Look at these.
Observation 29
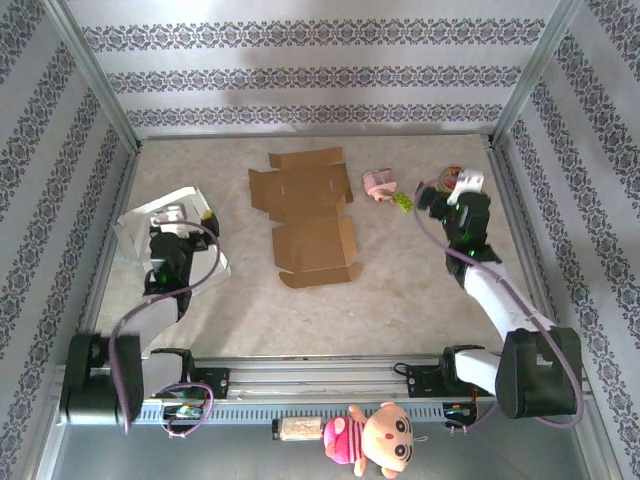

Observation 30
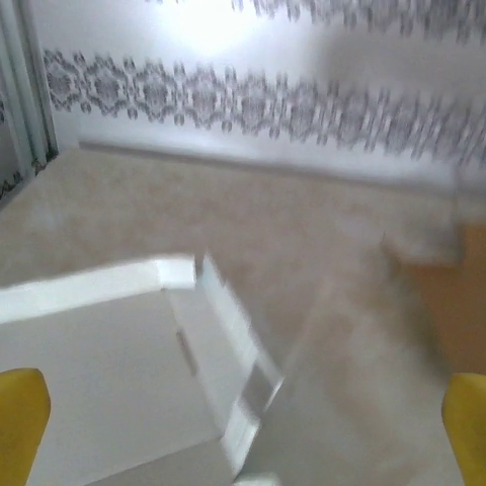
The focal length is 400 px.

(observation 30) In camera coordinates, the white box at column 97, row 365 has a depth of 266 mm.
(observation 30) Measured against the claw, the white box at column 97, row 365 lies left.
